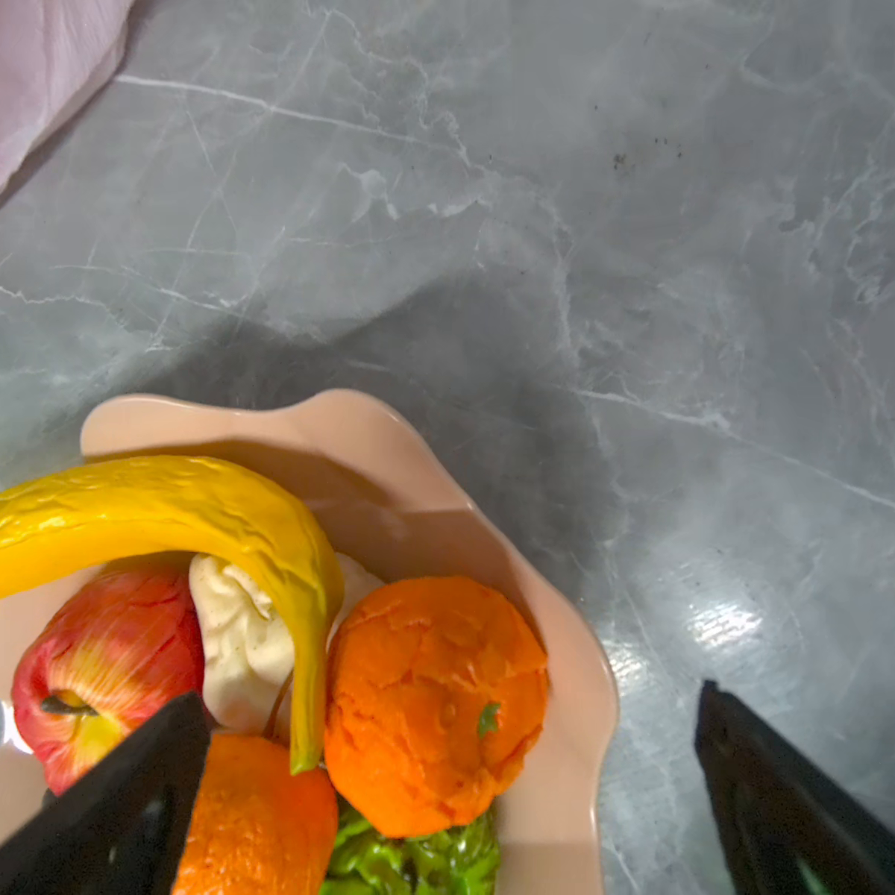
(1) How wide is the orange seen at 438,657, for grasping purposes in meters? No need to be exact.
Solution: 0.06 meters.
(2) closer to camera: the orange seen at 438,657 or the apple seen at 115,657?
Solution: The orange.
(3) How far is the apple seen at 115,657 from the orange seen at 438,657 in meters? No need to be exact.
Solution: 0.11 meters.
